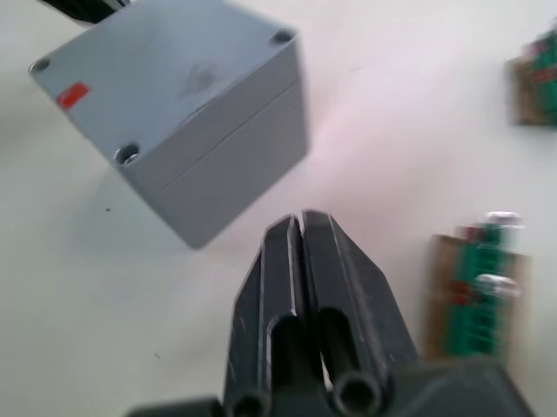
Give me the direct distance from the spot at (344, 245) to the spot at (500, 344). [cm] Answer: They're about 5.8 centimeters apart.
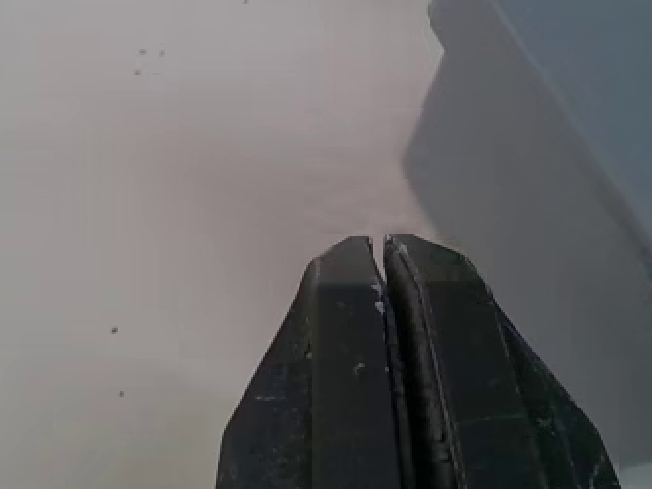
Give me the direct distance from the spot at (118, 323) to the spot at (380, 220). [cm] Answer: They're about 5.2 centimeters apart.
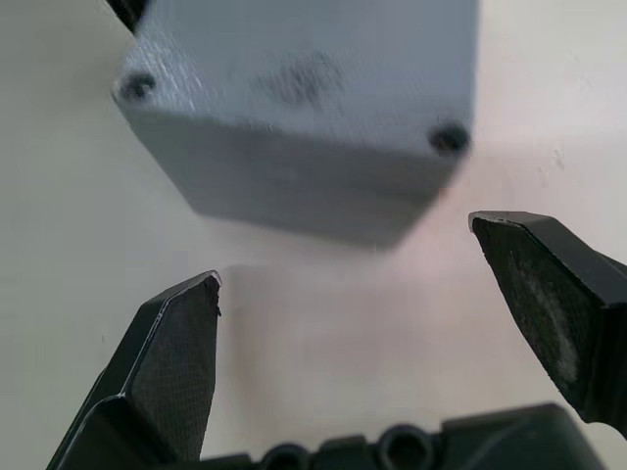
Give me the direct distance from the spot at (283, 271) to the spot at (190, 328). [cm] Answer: They're about 3.6 centimeters apart.
